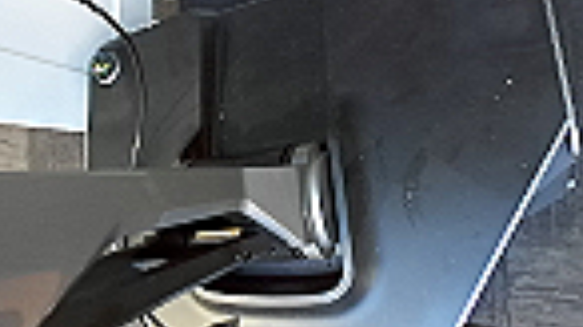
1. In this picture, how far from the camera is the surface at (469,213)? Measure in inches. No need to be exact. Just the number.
14
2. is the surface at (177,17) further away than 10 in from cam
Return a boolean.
True
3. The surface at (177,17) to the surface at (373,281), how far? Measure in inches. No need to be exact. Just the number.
19
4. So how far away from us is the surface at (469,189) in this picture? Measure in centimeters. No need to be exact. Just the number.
36
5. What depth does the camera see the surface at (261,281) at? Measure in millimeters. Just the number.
460
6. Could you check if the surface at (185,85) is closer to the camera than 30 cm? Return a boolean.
False
